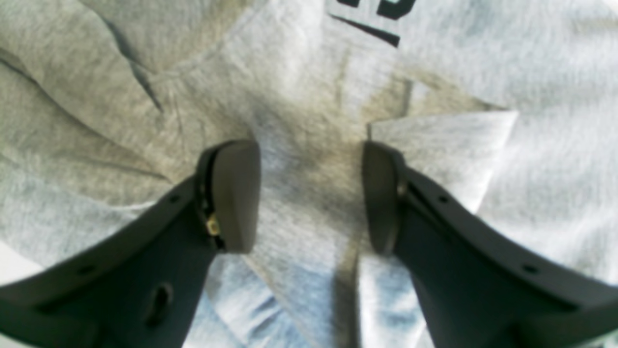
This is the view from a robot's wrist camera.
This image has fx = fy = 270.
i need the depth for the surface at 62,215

roughly 4.5 in

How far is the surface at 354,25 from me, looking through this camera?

roughly 4.5 in

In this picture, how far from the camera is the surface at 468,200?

roughly 4.0 in

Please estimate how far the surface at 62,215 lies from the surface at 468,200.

roughly 6.6 in

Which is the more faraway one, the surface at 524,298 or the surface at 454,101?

the surface at 454,101

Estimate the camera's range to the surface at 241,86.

roughly 4.0 in

